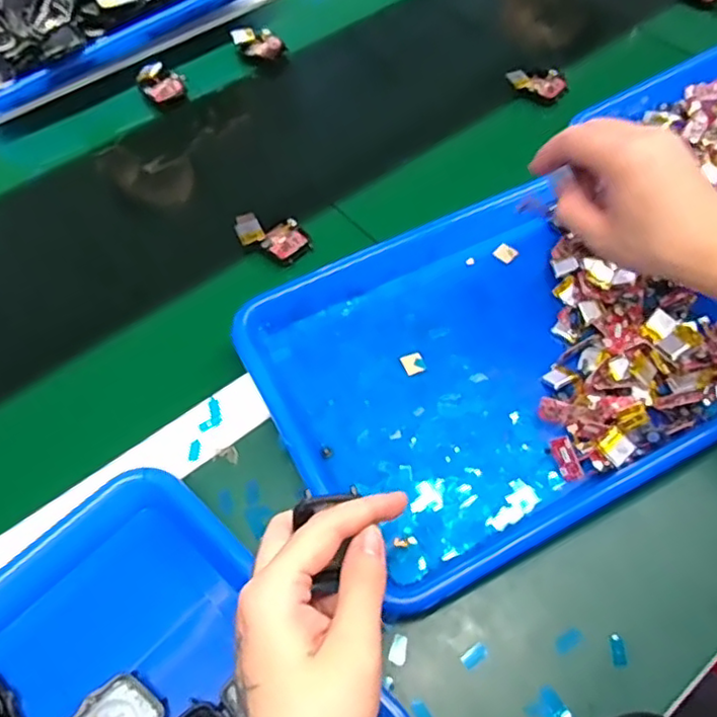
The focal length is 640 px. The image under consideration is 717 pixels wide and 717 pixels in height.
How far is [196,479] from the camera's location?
0.425 m

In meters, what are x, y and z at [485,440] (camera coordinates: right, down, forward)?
(0.087, 0.056, 0.426)

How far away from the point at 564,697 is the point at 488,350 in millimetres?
234

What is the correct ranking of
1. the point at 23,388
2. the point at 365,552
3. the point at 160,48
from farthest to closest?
the point at 160,48 → the point at 23,388 → the point at 365,552

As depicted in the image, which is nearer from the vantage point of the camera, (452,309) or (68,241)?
(452,309)

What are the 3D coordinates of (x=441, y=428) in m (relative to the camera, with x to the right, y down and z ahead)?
(0.057, 0.049, 0.430)

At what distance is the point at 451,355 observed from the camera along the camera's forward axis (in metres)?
0.466

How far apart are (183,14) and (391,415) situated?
0.494 metres

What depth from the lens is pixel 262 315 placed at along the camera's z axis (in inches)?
18.69

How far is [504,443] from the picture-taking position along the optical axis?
425 millimetres

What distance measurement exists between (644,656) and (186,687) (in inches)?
10.41

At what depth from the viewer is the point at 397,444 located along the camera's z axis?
0.427 m

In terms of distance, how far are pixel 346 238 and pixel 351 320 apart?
3.64 inches

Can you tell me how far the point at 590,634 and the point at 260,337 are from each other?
0.296m

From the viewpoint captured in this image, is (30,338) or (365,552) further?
(30,338)

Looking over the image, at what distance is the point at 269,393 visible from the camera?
16.97 inches

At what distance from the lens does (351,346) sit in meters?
0.473

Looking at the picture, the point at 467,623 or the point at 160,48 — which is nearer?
the point at 467,623

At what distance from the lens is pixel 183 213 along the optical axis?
3.503 ft

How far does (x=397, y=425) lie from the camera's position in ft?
1.426

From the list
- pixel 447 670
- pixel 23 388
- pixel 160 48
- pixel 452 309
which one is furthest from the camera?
pixel 160 48

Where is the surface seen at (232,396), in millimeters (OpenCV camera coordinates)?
(-90, 28, 463)

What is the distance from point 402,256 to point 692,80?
35.6cm
